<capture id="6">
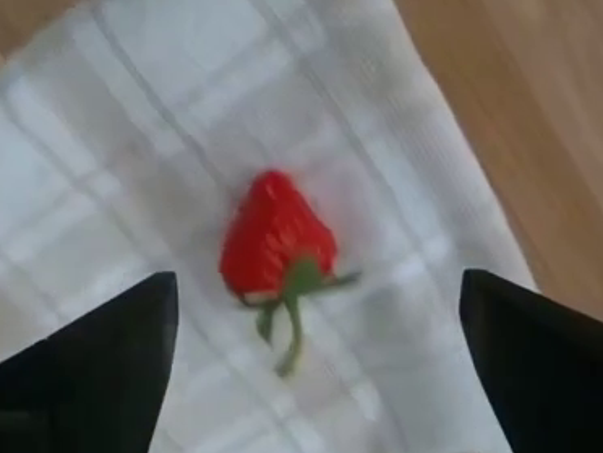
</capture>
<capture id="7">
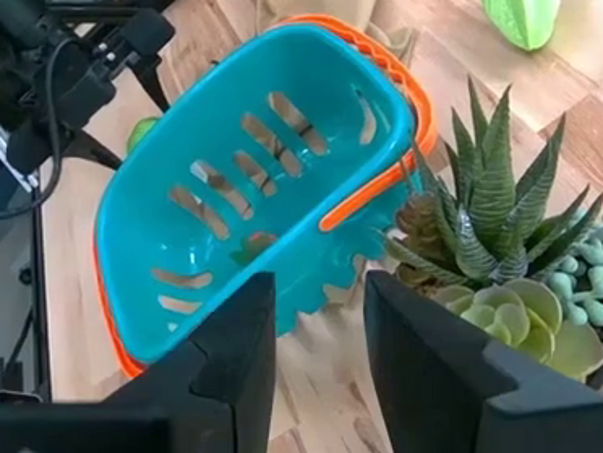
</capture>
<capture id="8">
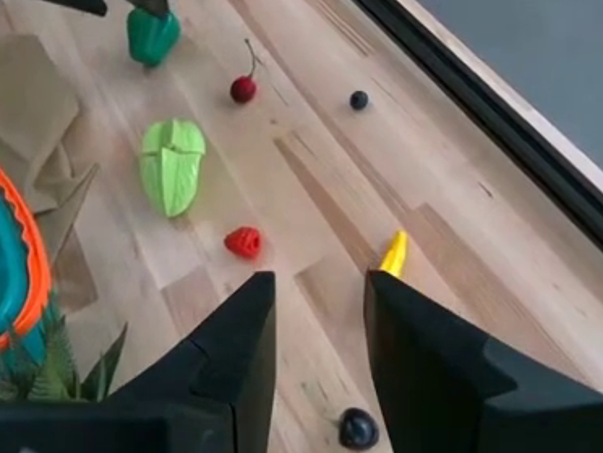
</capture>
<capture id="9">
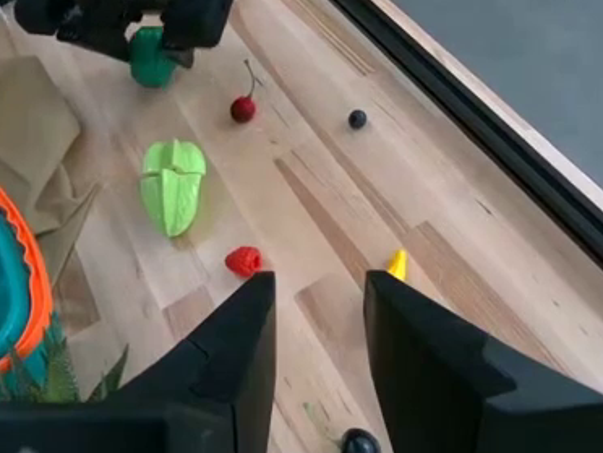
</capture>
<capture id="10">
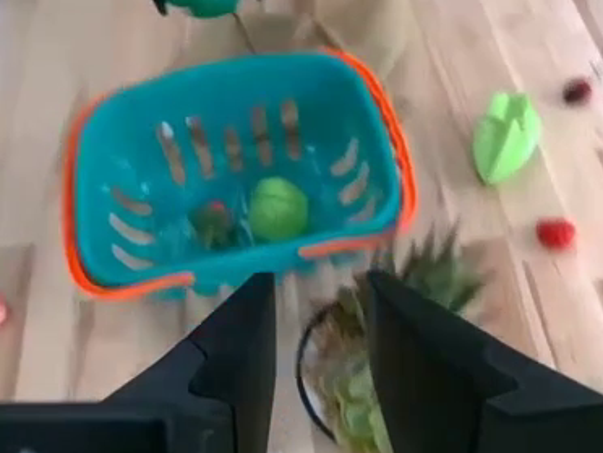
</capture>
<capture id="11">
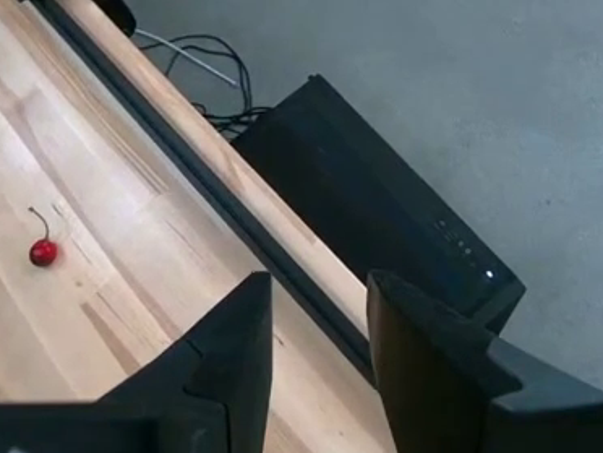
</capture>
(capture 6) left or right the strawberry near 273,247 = left
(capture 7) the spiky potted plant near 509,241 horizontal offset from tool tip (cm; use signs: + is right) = 8.4
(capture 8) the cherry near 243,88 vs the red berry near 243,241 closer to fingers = red berry
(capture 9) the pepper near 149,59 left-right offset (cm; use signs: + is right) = -12.7
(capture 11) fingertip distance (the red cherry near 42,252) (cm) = 40.7
